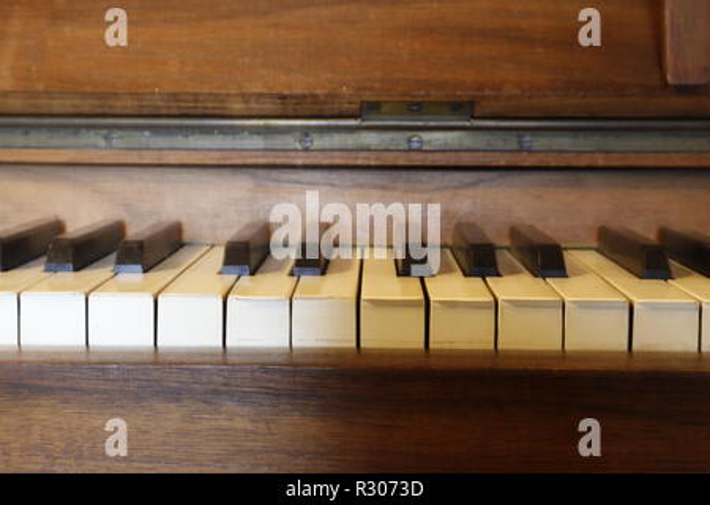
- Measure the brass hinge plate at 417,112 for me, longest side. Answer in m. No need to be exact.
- 0.05 metres
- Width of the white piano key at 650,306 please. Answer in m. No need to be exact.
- 0.03 metres
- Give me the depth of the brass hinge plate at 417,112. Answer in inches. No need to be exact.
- 18 inches
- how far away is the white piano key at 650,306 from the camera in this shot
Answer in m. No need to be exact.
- 0.40 metres
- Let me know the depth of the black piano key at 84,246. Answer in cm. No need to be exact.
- 45 centimetres
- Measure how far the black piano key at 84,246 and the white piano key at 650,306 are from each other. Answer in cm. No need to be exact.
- 22 centimetres
